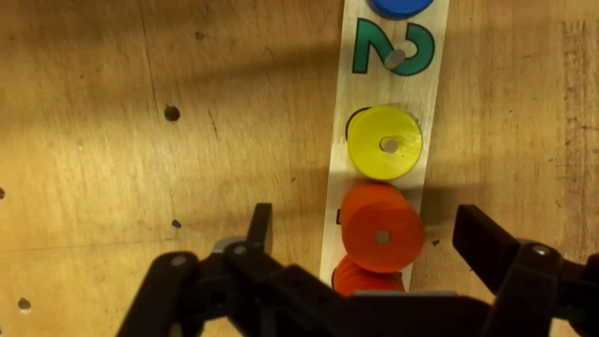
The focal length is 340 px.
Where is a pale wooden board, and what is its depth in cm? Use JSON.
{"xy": [375, 88], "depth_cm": 19.2}
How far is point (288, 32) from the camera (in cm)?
19.2
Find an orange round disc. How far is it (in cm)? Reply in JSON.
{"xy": [379, 219], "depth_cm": 16.0}
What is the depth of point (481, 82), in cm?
19.0
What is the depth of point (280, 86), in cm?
19.8
